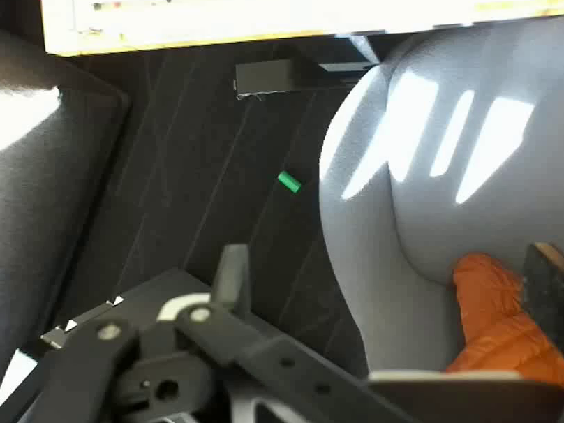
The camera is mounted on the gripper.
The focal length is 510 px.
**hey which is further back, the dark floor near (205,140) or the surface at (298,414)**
The dark floor near (205,140)

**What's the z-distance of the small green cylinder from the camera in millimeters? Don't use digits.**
One thousand two hundred eighty-two millimetres

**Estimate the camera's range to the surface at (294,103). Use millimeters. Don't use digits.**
One thousand two hundred sixty-two millimetres

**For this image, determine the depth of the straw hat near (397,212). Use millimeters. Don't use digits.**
No straw hat in view

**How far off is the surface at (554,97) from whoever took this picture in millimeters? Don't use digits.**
Seven hundred sixty-two millimetres

